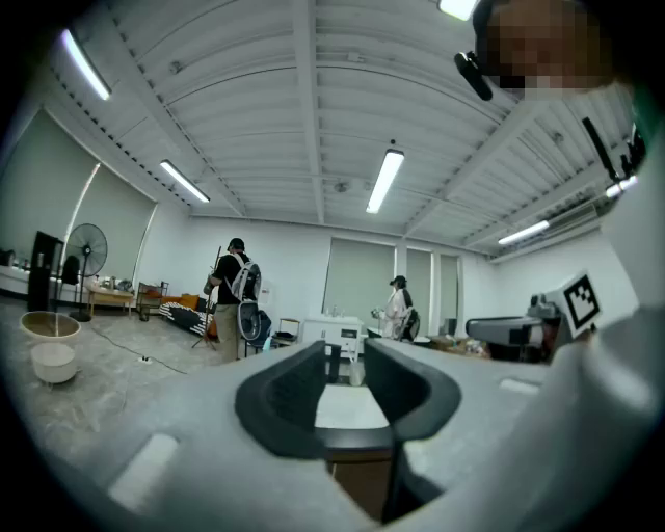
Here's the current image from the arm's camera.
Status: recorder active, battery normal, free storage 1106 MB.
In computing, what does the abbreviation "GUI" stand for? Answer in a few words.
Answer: Graphical user interface
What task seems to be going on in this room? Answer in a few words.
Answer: Collecting robot gripper data
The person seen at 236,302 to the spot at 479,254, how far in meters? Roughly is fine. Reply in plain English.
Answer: The real-world distance between the person seen at 236,302 and the spot at 479,254 is approximately 5.5 m.
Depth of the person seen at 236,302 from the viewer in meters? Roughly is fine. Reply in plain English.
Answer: Relative to the camera, the person seen at 236,302 sits at a depth of 1.5 m.
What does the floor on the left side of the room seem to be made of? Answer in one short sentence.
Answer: The floor seems to be made of concrete or a similar stone-like material.
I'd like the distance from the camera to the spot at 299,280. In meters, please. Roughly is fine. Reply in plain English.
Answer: In this image, the depth of the spot at 299,280 is roughly 3.3 m.
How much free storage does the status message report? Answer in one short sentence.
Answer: The status message reports 1106 MB of free storage.
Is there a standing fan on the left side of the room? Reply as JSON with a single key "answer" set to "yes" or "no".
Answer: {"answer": "yes"}
